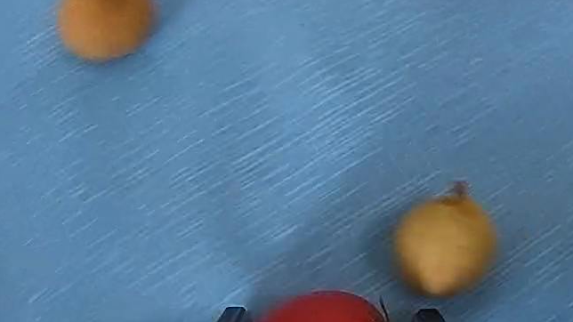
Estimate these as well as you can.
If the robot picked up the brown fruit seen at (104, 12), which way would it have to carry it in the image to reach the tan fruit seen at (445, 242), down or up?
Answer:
down
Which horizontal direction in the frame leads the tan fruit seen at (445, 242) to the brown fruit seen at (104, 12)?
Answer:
left
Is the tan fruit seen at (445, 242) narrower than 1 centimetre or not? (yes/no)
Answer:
no
